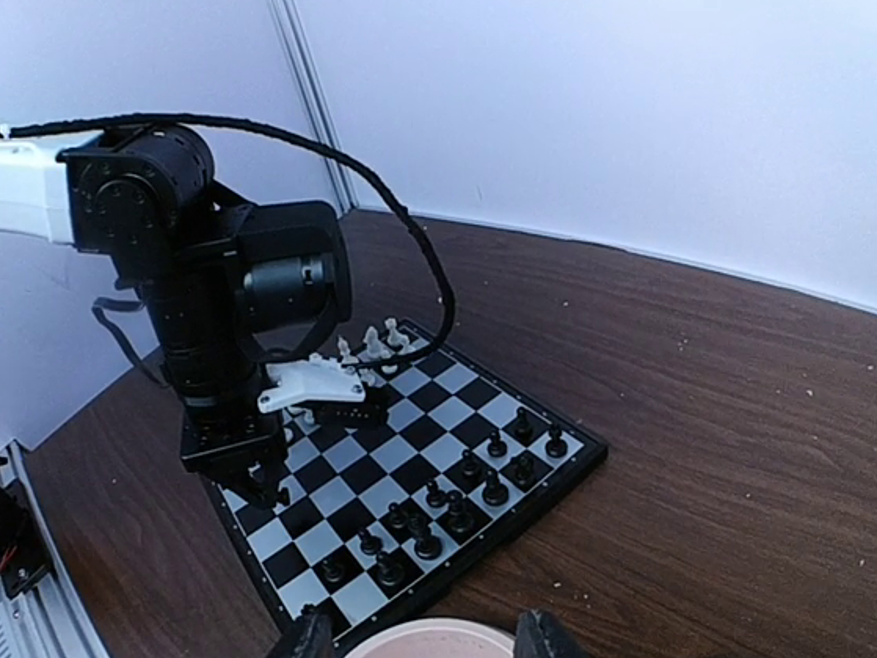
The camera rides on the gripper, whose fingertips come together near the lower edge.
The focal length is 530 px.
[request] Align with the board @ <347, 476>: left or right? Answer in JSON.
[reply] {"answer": "left"}
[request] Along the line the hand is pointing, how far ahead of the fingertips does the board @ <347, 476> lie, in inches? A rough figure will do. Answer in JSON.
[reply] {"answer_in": 12}
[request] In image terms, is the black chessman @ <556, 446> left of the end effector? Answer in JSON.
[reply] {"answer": false}
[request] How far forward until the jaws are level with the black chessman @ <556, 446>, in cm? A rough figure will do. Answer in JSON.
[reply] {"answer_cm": 28}
